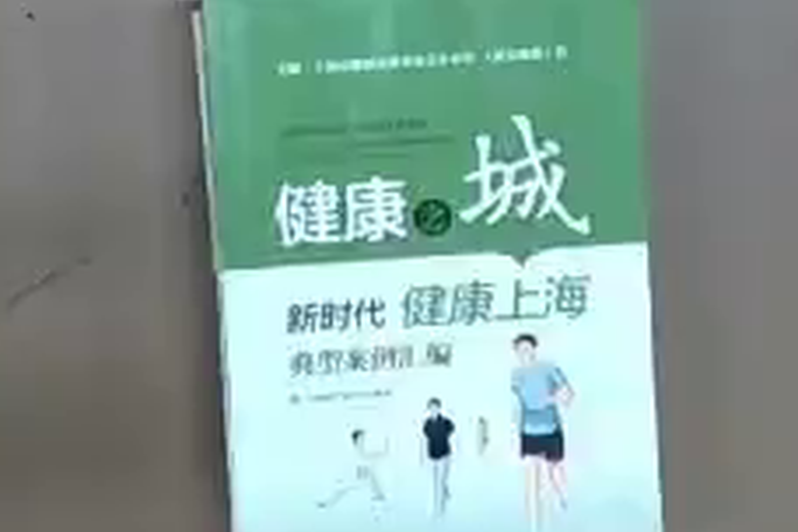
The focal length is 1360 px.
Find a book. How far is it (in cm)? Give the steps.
Position in the image: (425, 180)
Endpoints: (218, 281), (644, 259)
Apparent size = sqrt((644 - 218)^2 + (281 - 259)^2) = 427 px
True size ≈ 17.2 cm
Distance from the camera = focal length * true size / apparent size = 1360 * 17.2 / 427 = 54.8 cm
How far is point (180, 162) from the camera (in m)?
0.580
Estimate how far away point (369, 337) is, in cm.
54.6
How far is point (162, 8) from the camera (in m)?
0.576
